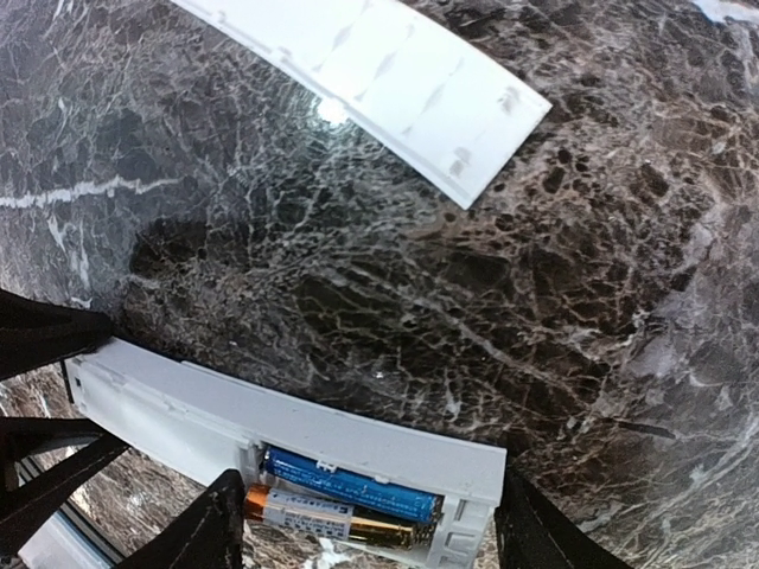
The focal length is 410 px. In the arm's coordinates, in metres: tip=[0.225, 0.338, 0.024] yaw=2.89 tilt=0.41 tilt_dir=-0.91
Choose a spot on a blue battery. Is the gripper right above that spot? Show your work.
Blue battery: pixel (350, 484)
Where the gripper would land: (369, 491)
Gap right in the picture ≈ -0.002 m
Gap up in the picture ≈ 0.009 m
Picture right, in the arm's axes = (cos(yaw), sin(yaw)) = (cos(2.89), sin(2.89)) = (-0.969, 0.249)
Picture up, in the arm's axes = (-sin(yaw), cos(yaw)) = (-0.249, -0.969)
Move = gap right * picture right + gap up * picture up = -0.002 * (-0.969, 0.249) + 0.009 * (-0.249, -0.969) = (0.000, -0.009) m
New position = tip + move = (0.225, 0.338) + (0.000, -0.009) = (0.225, 0.329) m
Distance to move = sqrt(0.000^2 + (-0.009)^2) = 0.009 m
Lined up (within 0.02 m)? 0.009 < 0.02, so yes
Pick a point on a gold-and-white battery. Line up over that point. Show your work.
Gold-and-white battery: pixel (320, 513)
Where the gripper would land: (369, 491)
Gap right in the picture ≈ -0.008 m
Gap up in the picture ≈ 0.000 m
Picture right, in the arm's axes = (cos(yaw), sin(yaw)) = (cos(2.89), sin(2.89)) = (-0.969, 0.249)
Picture up, in the arm's axes = (-sin(yaw), cos(yaw)) = (-0.249, -0.969)
Move = gap right * picture right + gap up * picture up = -0.008 * (-0.969, 0.249) + 0.000 * (-0.249, -0.969) = (0.008, -0.002) m
New position = tip + move = (0.225, 0.338) + (0.008, -0.002) = (0.233, 0.336) m
Distance to move = sqrt(0.008^2 + (-0.002)^2) = 0.008 m
Lined up already (within 0.02 m)? 0.008 < 0.02, so yes
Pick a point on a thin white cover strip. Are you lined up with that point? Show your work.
Thin white cover strip: pixel (391, 71)
Where the gripper would land: (369, 491)
Gap right in the picture ≈ 0.002 m
Gap up in the picture ≈ 0.100 m
Picture right, in the arm's axes = (cos(yaw), sin(yaw)) = (cos(2.89), sin(2.89)) = (-0.969, 0.249)
Picture up, in the arm's axes = (-sin(yaw), cos(yaw)) = (-0.249, -0.969)
Move = gap right * picture right + gap up * picture up = 0.002 * (-0.969, 0.249) + 0.100 * (-0.249, -0.969) = (-0.027, -0.096) m
New position = tip + move = (0.225, 0.338) + (-0.027, -0.096) = (0.198, 0.242) m
Distance to move = sqrt((-0.027)^2 + (-0.096)^2) = 0.100 m
Lined up (within 0.02 m)? 0.100 >= 0.02, so no
